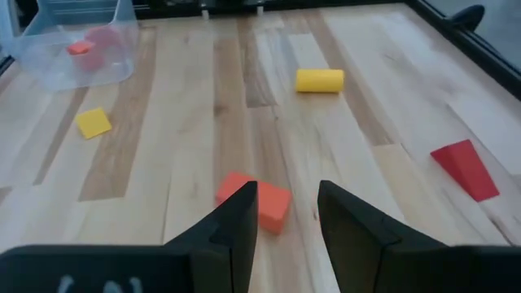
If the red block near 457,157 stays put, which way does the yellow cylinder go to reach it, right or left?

right

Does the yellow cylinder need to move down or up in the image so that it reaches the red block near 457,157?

down

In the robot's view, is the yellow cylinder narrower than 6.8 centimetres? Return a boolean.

true

